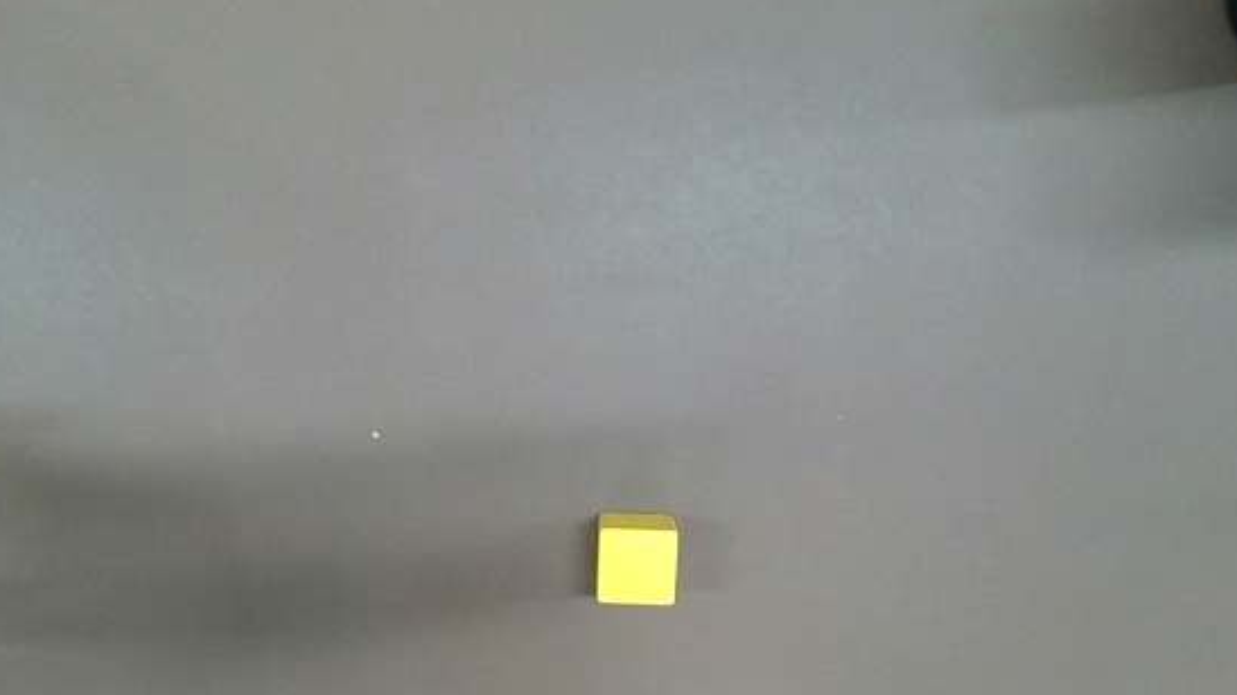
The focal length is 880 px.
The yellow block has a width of 5 centimeters.
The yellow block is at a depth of 54 centimeters.
